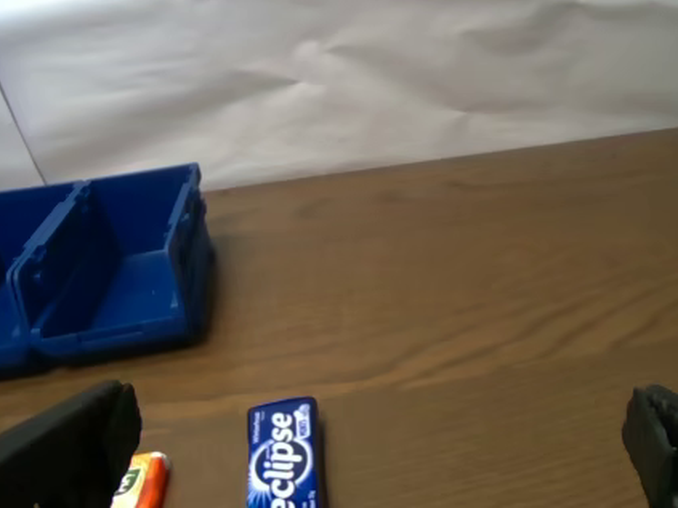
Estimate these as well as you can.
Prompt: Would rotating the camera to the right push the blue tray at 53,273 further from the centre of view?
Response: Yes.

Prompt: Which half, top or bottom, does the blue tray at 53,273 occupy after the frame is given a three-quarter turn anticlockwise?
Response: Top.

